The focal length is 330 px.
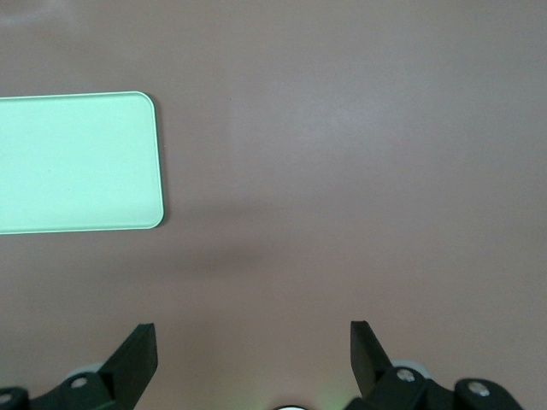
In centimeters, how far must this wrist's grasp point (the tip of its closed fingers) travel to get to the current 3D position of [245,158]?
50.7

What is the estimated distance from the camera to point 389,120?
0.627 meters

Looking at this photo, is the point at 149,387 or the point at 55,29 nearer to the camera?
the point at 55,29

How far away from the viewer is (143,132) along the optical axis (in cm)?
63.9

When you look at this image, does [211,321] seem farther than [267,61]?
Yes

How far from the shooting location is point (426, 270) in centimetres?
67.0

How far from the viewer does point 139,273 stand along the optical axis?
68.7 cm

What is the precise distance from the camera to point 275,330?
2.292ft

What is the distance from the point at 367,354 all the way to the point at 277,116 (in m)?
0.560

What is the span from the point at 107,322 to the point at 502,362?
0.849 metres

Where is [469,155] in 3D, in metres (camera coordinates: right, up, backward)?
(0.374, 0.097, -0.633)

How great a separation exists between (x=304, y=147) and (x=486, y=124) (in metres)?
0.348

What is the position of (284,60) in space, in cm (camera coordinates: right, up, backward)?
(1.6, 27.3, -61.5)

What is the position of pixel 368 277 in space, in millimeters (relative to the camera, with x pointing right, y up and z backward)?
(190, -145, -675)

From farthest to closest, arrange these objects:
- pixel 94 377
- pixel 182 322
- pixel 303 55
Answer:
1. pixel 182 322
2. pixel 303 55
3. pixel 94 377

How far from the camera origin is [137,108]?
63.2 centimetres

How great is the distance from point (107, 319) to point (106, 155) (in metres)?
0.350

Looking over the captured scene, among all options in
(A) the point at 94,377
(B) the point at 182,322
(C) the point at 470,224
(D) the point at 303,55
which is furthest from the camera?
(B) the point at 182,322

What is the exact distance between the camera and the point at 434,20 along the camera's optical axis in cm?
59.8

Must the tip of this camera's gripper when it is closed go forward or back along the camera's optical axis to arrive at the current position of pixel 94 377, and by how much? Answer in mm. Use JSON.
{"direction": "back", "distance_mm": 59}

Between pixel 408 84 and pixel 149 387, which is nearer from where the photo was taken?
pixel 408 84

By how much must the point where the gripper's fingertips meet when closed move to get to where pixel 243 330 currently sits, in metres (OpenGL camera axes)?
(-0.058, -0.205, -0.537)

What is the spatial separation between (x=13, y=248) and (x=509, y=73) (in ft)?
3.420

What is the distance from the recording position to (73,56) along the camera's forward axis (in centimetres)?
62.2

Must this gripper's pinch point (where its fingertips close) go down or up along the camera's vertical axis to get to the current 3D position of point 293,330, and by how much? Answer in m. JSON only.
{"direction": "down", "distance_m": 0.202}

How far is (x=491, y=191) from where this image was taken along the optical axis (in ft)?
2.109

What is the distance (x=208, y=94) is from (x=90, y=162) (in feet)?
0.893
